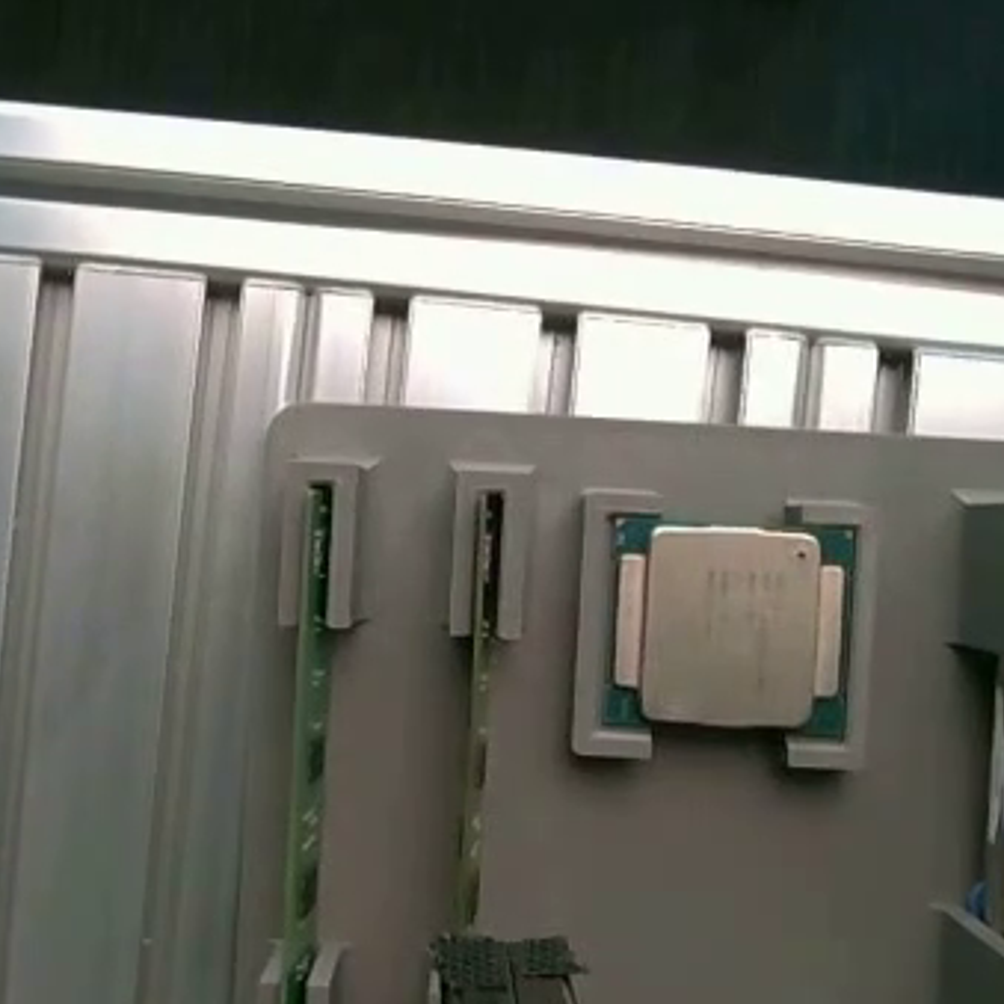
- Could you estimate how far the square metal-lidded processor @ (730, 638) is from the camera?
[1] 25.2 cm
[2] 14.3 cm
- 1
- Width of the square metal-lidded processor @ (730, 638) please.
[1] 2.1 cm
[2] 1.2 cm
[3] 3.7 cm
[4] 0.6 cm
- 3
